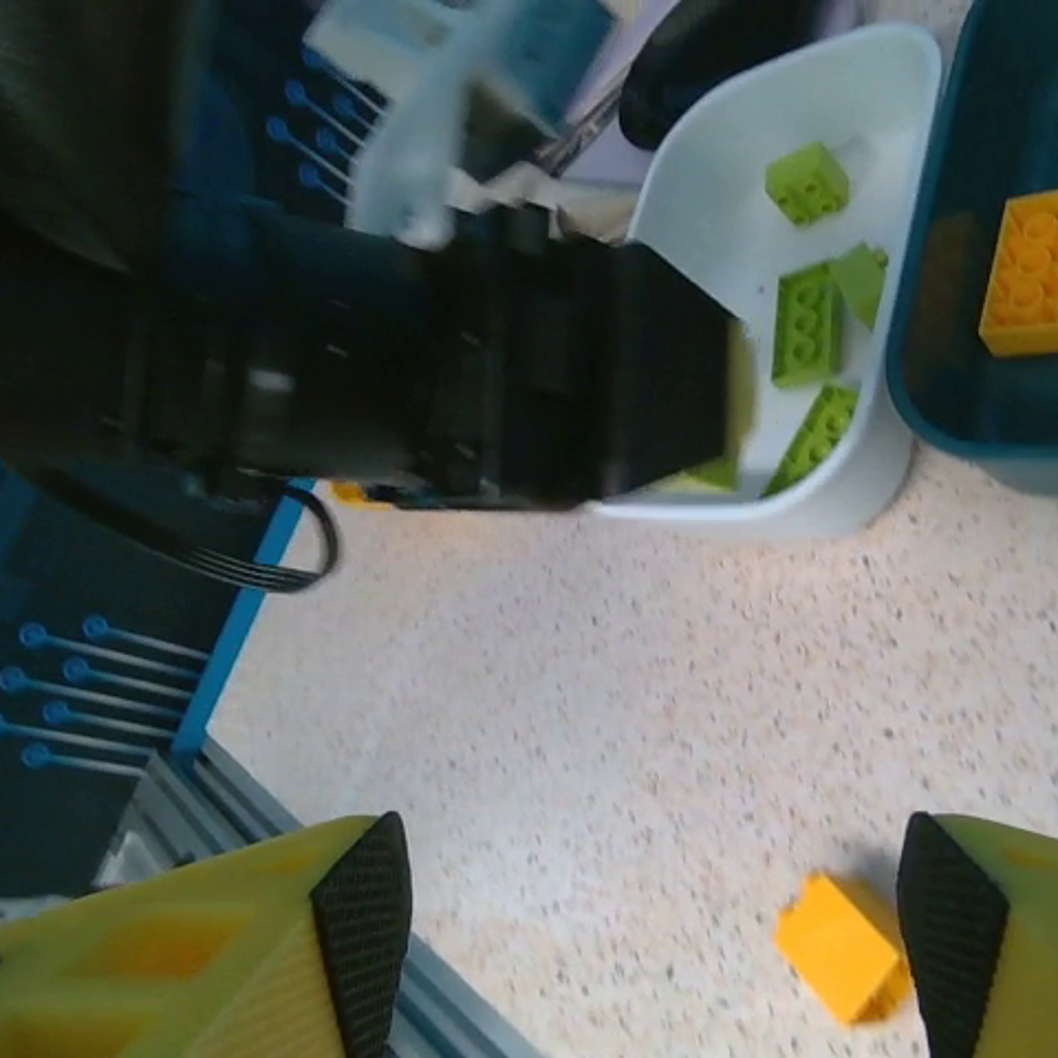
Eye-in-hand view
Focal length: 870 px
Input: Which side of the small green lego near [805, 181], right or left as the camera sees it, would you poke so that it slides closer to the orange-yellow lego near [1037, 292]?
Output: left
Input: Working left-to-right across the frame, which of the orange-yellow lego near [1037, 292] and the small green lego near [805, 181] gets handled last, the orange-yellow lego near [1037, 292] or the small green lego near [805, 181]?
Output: the orange-yellow lego
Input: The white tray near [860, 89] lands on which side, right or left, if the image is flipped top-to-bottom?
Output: right
